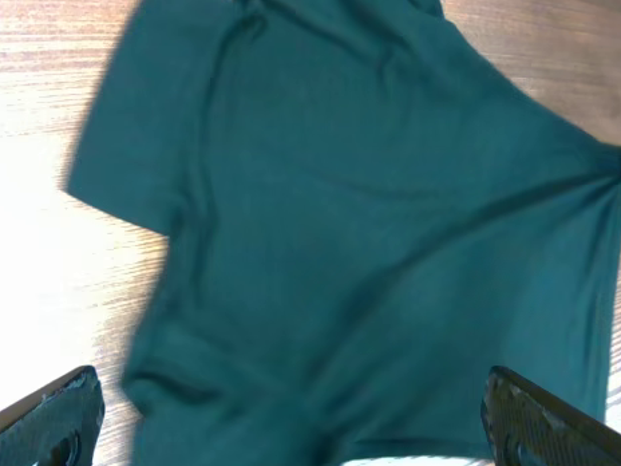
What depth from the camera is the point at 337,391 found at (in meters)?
0.357

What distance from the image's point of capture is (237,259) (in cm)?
33.1

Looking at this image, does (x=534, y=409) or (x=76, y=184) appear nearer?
(x=534, y=409)

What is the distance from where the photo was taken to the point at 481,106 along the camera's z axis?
47.4 centimetres

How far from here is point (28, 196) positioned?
0.889ft

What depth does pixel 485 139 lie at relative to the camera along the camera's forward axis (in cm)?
47.2

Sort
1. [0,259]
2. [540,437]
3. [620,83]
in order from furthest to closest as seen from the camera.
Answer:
[620,83] → [0,259] → [540,437]

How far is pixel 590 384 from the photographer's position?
0.508m

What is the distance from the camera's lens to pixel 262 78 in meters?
0.357

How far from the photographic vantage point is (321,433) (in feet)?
1.136

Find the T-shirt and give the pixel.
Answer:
[376,221]

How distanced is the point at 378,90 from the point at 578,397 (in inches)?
16.12

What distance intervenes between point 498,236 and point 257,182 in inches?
10.75

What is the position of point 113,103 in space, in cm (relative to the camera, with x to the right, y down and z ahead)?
(-13.9, -9.1, 30.1)

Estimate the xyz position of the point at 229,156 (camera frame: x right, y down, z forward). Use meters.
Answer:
(-0.063, -0.060, 0.336)

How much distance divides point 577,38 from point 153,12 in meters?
0.537

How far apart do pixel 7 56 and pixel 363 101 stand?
277 millimetres

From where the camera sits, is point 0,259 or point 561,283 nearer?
point 0,259
